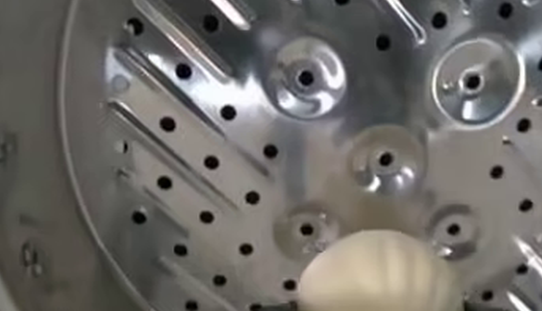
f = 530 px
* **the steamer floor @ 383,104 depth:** 22.4 cm
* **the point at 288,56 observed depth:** 22.0 cm
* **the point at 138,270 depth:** 26.0 cm
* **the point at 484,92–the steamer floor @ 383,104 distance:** 4.4 cm
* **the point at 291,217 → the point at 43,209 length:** 10.2 cm
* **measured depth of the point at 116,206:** 24.9 cm
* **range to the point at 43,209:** 22.1 cm
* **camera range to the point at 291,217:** 24.7 cm
